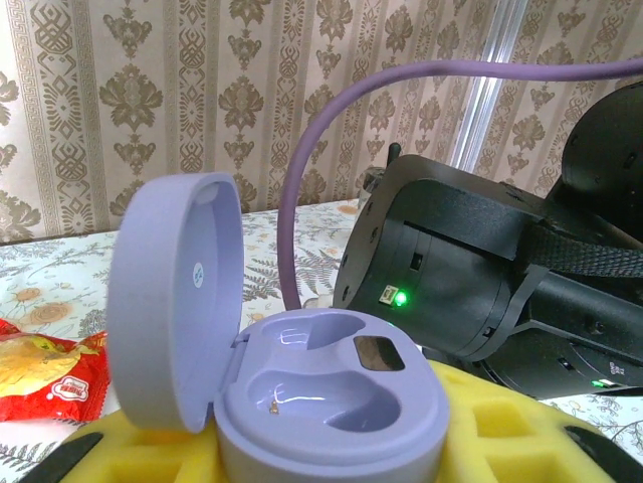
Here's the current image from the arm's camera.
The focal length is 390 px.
Between the case at (332, 403) and the surface at (441, 79), the one more in the foreground is the case at (332, 403).
Along the camera's viewing axis, the surface at (308, 340) is 9.6cm out.
The surface at (405, 117) appears at a camera distance of 75.9cm.
The distance between the lens and the surface at (158, 27) is 44.1cm.
The surface at (161, 158) sits 50.5cm from the camera.
